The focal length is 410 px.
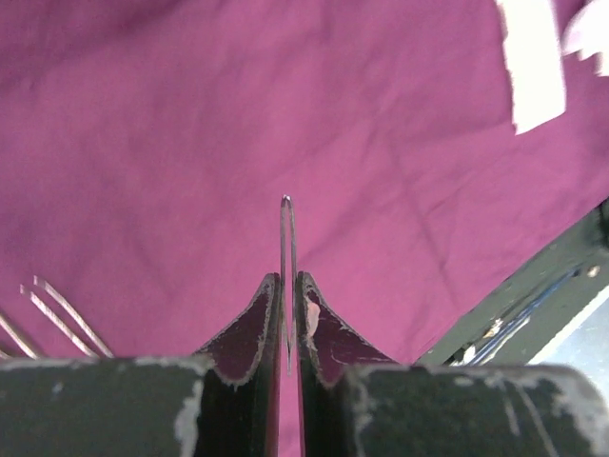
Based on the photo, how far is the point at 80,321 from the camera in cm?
22.8

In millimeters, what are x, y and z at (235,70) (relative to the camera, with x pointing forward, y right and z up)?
(237, -40, 91)

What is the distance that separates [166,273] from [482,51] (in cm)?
27.5

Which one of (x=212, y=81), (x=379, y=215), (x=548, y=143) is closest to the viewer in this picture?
(x=212, y=81)

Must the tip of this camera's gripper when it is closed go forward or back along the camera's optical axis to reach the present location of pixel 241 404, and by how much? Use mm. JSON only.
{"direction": "back", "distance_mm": 105}

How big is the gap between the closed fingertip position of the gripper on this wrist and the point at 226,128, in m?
0.127

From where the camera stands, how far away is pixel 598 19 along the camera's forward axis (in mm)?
335

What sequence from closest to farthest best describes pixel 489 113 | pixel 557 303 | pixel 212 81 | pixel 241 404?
pixel 241 404
pixel 212 81
pixel 489 113
pixel 557 303

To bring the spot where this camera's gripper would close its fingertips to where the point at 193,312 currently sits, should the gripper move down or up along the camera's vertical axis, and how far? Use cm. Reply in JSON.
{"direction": "down", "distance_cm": 3.4}

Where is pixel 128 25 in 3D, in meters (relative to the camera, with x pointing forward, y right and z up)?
(0.210, -0.091, 0.105)

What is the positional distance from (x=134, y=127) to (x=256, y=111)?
2.76 inches

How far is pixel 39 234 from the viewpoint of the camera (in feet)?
0.696

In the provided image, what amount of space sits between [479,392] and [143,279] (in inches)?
9.20

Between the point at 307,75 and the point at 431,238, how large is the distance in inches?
6.14

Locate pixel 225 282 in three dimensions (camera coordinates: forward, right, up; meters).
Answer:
(0.260, -0.050, -0.034)

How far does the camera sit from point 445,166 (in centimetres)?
31.4

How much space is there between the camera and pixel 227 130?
24.2 centimetres

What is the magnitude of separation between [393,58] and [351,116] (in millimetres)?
50

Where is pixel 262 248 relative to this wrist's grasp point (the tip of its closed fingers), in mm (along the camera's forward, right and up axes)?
(117, -22, 6)

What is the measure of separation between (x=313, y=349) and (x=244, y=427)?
0.029 metres

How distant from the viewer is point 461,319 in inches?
14.07

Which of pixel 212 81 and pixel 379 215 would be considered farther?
pixel 379 215

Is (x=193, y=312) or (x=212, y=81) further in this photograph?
(x=193, y=312)

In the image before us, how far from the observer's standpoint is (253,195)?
256 mm

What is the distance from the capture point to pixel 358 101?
0.273 metres

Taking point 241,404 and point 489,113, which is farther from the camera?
point 489,113

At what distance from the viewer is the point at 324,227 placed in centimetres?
28.2
